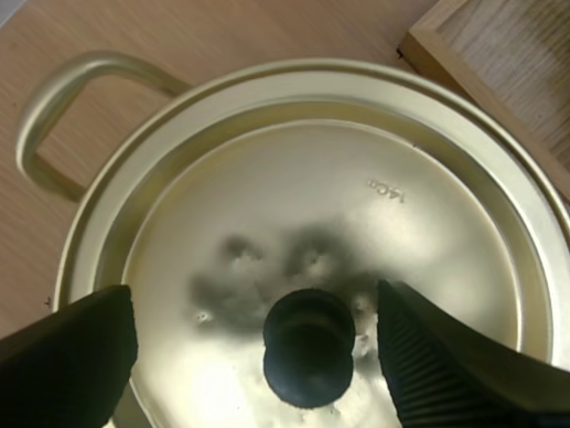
> Could you estimate how far the lid @ [408, 258] is from the camera? Use meters.
approx. 0.136 meters
> Quick one: depth of the spot at pixel [203, 402]? Use meters.
approx. 0.146 meters
> Can you see whether the spot at pixel [251, 265] or the spot at pixel [296, 371] is farther from the camera?
the spot at pixel [251, 265]
